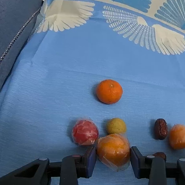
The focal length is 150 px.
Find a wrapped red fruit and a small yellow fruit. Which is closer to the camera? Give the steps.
Wrapped red fruit: at (85, 132), depth ≈ 16.9 cm
Small yellow fruit: at (116, 125), depth ≈ 18.9 cm
Comparison: 16.9 < 18.9
Answer: wrapped red fruit
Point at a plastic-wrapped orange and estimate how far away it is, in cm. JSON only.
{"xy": [113, 149], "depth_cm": 13.8}
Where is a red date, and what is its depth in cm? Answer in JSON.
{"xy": [161, 129], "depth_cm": 21.4}
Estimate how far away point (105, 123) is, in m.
0.208
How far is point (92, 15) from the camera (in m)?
0.335
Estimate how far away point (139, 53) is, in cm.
31.1
